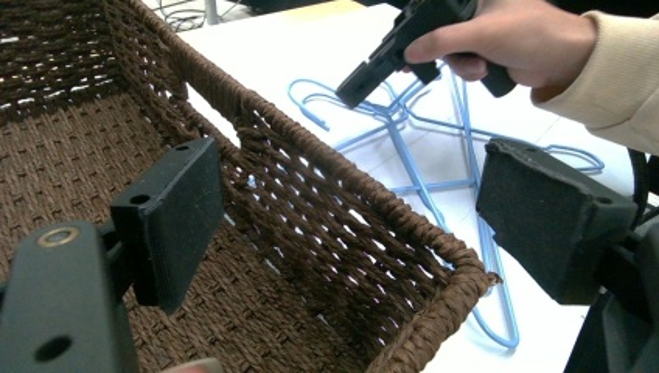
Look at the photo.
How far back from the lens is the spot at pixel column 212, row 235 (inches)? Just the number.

3.8

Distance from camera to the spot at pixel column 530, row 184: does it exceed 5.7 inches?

no

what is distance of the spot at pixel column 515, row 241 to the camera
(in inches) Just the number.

3.5

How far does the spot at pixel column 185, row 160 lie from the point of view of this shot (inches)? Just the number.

3.3

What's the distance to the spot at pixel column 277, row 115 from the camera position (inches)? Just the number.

6.8

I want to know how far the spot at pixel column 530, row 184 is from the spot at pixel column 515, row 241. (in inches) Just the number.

0.6

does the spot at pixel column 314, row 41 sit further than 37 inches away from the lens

no

